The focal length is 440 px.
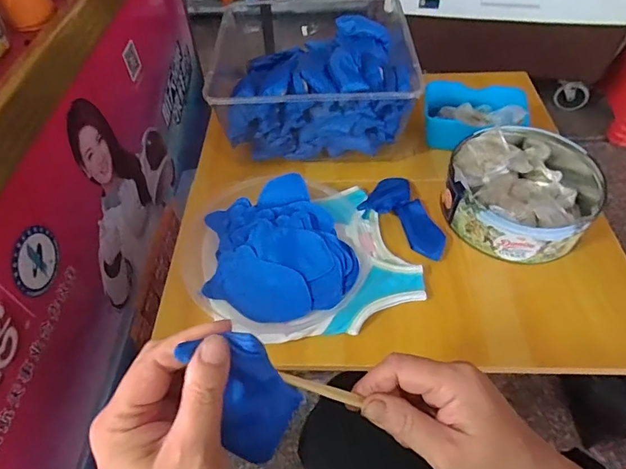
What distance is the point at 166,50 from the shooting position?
0.95 meters

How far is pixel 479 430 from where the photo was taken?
0.869ft

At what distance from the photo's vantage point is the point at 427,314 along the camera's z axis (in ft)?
1.76

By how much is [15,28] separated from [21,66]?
0.10m

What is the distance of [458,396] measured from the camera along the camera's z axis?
27.7cm

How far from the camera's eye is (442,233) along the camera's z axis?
23.52 inches

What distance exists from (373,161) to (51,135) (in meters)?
0.46

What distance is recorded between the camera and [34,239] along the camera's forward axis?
54.1cm

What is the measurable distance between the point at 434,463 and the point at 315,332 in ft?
0.85

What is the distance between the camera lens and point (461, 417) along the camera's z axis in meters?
0.27

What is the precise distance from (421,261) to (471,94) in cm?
30.8

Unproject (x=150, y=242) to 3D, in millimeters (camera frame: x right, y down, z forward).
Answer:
(-336, 15, 890)

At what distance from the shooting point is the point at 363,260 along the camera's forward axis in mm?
572

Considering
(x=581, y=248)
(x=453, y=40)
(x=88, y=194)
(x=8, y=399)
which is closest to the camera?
(x=8, y=399)

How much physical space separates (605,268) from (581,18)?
0.96 metres

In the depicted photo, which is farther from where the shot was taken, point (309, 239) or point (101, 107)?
point (101, 107)

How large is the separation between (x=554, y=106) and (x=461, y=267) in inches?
43.30

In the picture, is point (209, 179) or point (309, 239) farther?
point (209, 179)

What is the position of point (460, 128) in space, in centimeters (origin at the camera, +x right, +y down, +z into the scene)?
(21.6, -15.8, 65.5)

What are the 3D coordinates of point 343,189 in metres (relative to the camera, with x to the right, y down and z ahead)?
(0.045, -0.068, 0.659)

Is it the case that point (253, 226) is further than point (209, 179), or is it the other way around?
point (209, 179)

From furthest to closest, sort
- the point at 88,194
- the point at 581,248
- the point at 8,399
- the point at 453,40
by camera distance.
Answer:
the point at 453,40 > the point at 88,194 > the point at 581,248 > the point at 8,399

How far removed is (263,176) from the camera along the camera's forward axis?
0.69 metres
